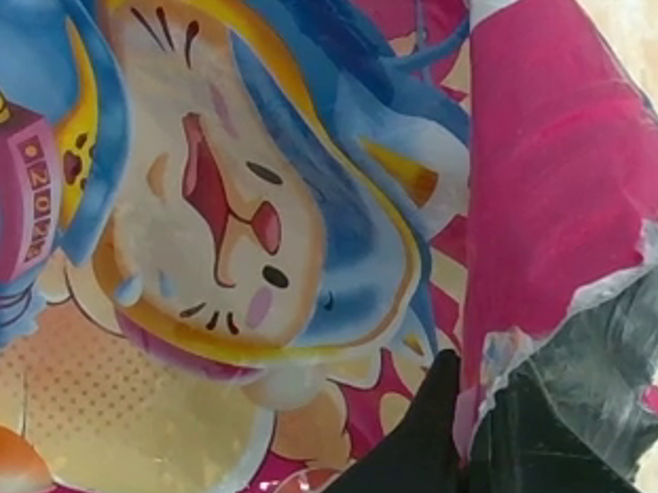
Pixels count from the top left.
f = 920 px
Now determine: pixel <333, 3> or pixel <561, 83>, which is farther from the camera?
pixel <333, 3>
i need the depth for pixel <295, 142>
about 167 millimeters
I want the one farther from the camera, pixel <460, 432> or pixel <443, 377>.
pixel <443, 377>
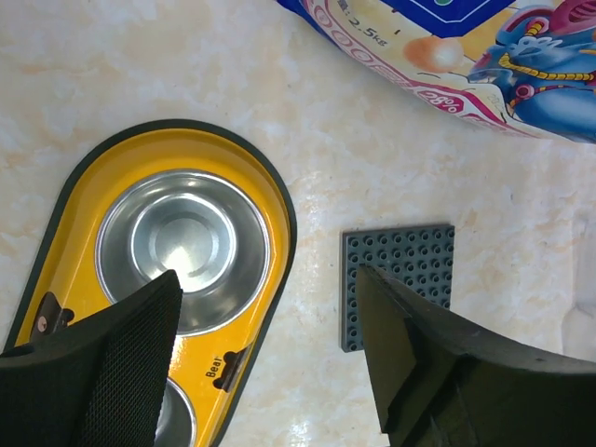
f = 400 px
Now determine: pixel <477, 409> or pixel <221, 114>, which is farther from the camera?
pixel <221, 114>
i need the depth for pixel <327, 311>
about 423 millimeters
I want the one farther from the camera, pixel <342, 209> or pixel <395, 57>.
pixel <342, 209>
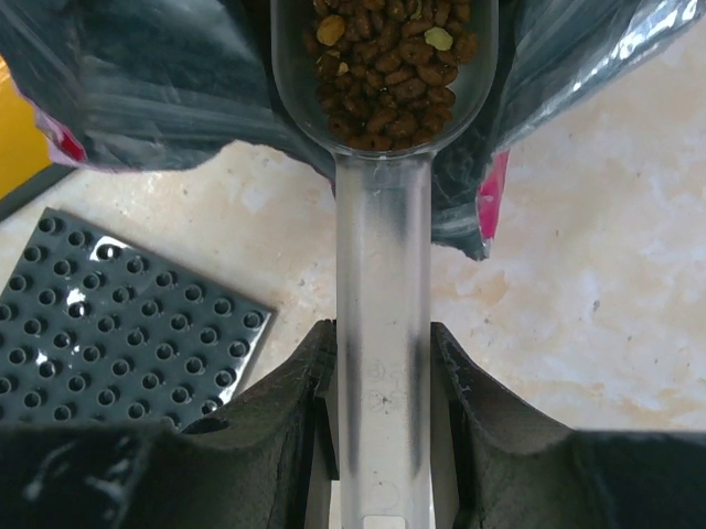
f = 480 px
Now determine: pixel <664, 131> or pixel <534, 420>, which is farther from the camera?
pixel <664, 131>
i need the depth for pixel <337, 69>
about 111 millimeters
I want the one farther from the camera, pixel <0, 266> or pixel <321, 77>.
pixel <0, 266>
